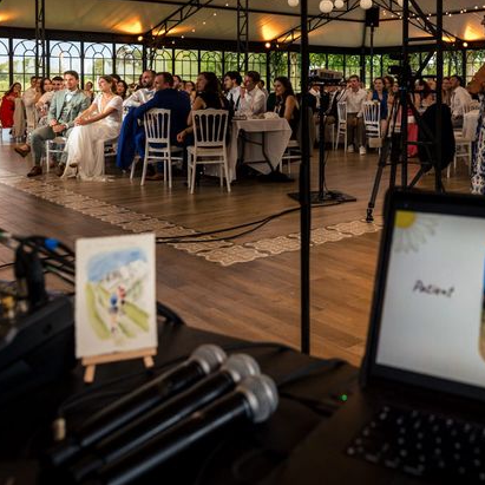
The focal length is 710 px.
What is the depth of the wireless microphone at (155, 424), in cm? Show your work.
Edges: (73, 471), (254, 358)
Actual span across the view ≈ 21.3 cm
Span in the image = sqrt((254 - 73)^2 + (471 - 358)^2) = 213 px
Depth = focal length * actual span / span in the image = 710 * 21.3 / 213 = 71.0 cm
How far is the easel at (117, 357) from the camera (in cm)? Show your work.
Edges: (83, 371), (154, 356)
Actual span across the view ≈ 9.2 cm
Span in the image = sqrt((154 - 83)^2 + (371 - 356)^2) = 73 px
Depth = focal length * actual span / span in the image = 710 * 9.2 / 73 = 89.5 cm
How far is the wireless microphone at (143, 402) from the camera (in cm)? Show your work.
Edges: (50, 459), (222, 349)
Actual span across the view ≈ 21.3 cm
Span in the image = sqrt((222 - 50)^2 + (459 - 349)^2) = 204 px
Depth = focal length * actual span / span in the image = 710 * 21.3 / 204 = 74.1 cm
